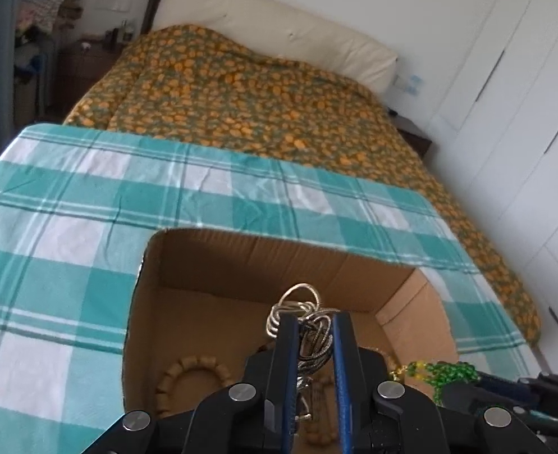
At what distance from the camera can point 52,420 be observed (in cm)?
21.0

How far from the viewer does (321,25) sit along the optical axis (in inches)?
77.82

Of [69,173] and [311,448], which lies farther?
[69,173]

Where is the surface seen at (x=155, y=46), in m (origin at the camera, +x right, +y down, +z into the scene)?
(-0.707, -0.996, 1.657)

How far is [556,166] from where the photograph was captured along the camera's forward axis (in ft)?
5.16

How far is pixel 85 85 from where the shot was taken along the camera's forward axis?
186.5 centimetres

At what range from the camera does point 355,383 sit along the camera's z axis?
0.260 feet

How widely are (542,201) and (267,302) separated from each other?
2.07m

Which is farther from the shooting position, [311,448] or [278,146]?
[278,146]

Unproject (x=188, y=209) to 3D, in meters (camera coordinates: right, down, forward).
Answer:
(-0.126, -0.025, 0.473)

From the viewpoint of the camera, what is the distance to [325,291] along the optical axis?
0.39 meters

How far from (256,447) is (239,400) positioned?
0.51 inches

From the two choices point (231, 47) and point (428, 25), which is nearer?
point (231, 47)

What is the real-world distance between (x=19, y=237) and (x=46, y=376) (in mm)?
183

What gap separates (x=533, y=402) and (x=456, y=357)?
154 millimetres

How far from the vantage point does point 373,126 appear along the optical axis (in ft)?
6.59

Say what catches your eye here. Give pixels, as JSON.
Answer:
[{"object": "silver chain", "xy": [301, 312]}]

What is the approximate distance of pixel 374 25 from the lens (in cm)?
211.9
